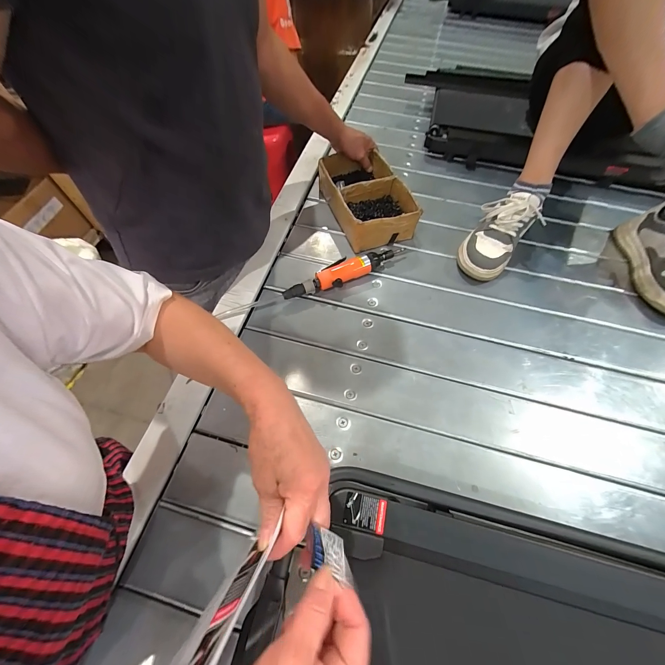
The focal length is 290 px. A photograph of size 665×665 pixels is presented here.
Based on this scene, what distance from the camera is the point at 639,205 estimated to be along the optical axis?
0.80 meters

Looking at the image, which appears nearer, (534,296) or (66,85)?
(66,85)

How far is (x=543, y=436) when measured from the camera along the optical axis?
0.48 m

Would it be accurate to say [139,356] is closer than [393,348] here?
No

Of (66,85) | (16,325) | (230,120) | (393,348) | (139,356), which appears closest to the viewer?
(16,325)

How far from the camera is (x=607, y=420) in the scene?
19.59 inches

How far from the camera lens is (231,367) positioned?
261mm

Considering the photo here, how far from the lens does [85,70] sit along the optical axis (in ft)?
0.93

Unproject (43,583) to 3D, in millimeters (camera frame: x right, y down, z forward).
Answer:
(-168, 146, 167)

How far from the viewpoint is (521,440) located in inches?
18.69

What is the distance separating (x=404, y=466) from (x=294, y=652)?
301 millimetres

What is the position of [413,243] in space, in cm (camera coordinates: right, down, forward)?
(19.4, -21.2, 68.4)

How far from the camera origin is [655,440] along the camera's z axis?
0.49 metres

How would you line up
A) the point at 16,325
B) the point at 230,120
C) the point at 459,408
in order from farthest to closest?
the point at 459,408 > the point at 230,120 > the point at 16,325

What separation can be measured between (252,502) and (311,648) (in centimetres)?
26.7

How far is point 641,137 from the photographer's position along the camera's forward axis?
1.518 ft

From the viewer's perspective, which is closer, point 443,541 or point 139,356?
point 443,541

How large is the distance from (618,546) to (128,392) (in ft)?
4.50

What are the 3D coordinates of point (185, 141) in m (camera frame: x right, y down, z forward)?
(-0.188, -0.245, 0.368)

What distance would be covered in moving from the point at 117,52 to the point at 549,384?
741 mm

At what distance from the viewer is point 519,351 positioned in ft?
1.81

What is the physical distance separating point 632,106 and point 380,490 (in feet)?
2.31

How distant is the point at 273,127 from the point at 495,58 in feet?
3.69
